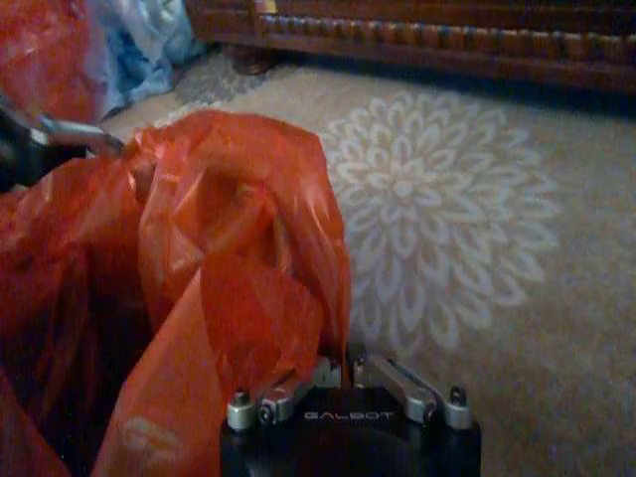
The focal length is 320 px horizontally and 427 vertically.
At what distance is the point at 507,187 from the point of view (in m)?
0.497

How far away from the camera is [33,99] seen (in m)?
0.851

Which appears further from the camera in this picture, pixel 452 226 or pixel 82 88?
pixel 82 88

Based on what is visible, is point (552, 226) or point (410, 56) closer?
point (552, 226)

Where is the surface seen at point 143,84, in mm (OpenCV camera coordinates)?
(-521, -352, 945)

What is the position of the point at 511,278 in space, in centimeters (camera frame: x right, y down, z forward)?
(25.0, 3.4, 42.2)

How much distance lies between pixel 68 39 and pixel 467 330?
3.331 feet

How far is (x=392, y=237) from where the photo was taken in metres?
0.501

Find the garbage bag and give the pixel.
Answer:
(229, 258)

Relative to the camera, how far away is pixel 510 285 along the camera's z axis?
0.417 metres

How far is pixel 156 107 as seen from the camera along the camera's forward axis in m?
0.913

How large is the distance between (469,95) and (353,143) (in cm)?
23.6

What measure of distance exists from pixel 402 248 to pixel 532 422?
22.5 centimetres

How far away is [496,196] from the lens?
493 millimetres

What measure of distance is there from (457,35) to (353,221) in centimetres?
27.5

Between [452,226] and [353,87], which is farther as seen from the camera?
[353,87]

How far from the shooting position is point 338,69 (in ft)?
2.585

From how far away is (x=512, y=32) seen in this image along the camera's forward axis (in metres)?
0.467
